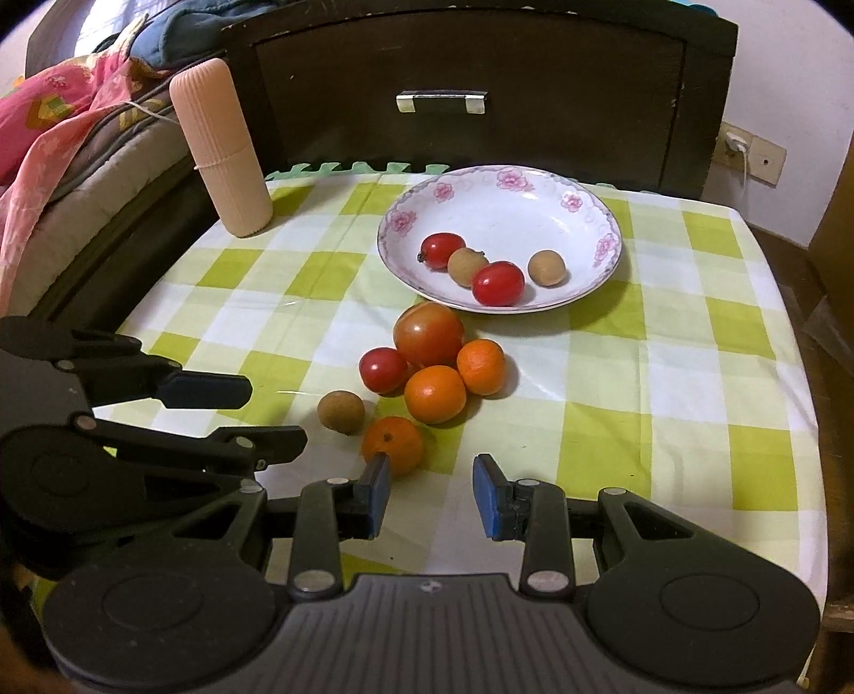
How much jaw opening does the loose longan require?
Around 1.1 inches.
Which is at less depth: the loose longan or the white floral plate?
The loose longan.
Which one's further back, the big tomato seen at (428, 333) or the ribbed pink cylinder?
The ribbed pink cylinder.
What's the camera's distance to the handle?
Around 12.8 inches.
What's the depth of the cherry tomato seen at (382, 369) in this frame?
Around 9.3 inches.
